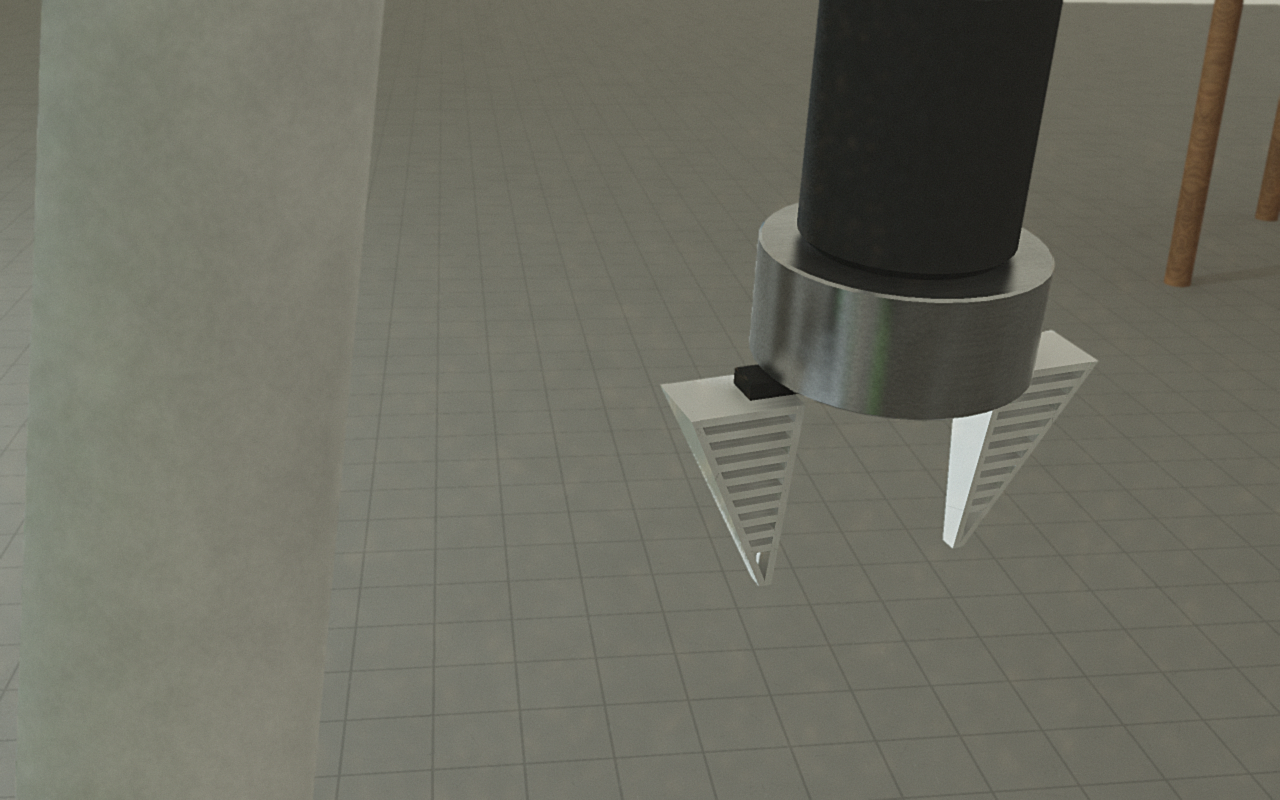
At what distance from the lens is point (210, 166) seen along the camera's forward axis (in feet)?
0.561

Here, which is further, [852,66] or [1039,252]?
[1039,252]

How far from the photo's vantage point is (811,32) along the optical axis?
11.448 feet

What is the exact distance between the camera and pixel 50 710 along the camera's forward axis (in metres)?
0.190

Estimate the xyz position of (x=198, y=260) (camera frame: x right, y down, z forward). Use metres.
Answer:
(-0.057, -0.018, 0.173)

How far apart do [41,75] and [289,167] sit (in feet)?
0.113

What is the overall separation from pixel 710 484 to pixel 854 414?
0.721 meters

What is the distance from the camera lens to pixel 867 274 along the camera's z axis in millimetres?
362

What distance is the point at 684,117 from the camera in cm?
232.7

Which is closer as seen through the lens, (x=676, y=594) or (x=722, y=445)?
(x=722, y=445)

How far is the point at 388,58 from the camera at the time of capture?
288.4 centimetres

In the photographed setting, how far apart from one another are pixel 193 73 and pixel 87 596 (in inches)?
2.86

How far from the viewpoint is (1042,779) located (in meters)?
0.673

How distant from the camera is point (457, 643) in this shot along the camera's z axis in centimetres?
77.5

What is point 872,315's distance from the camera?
1.160 ft

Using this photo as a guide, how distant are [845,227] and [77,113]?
0.228m

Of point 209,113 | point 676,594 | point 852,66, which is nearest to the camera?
point 209,113

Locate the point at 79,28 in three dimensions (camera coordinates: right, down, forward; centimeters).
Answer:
(-7.0, -4.7, 16.8)

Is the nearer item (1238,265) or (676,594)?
(676,594)

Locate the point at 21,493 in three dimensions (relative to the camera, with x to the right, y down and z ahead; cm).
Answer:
(-43.3, 6.5, 93.7)

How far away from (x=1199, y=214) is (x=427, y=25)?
2423mm

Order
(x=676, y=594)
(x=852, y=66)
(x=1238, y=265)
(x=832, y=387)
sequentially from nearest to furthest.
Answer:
(x=852, y=66)
(x=832, y=387)
(x=676, y=594)
(x=1238, y=265)
